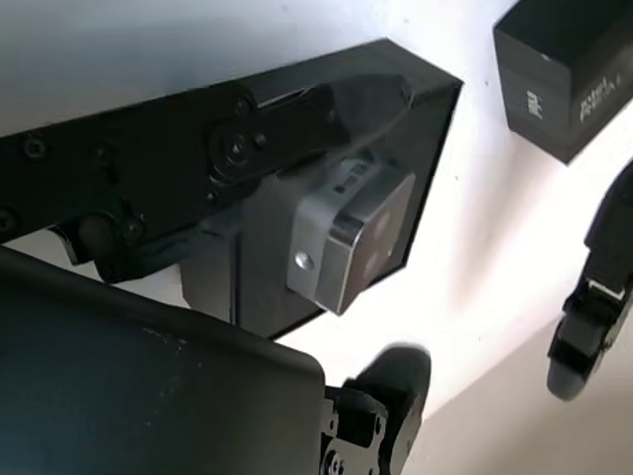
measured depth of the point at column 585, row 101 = 24.6 centimeters
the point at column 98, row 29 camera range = 12.5 centimeters
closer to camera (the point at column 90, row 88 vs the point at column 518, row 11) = The point at column 90, row 88
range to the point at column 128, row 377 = 6.2 centimeters
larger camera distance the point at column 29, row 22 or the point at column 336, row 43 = The point at column 336, row 43
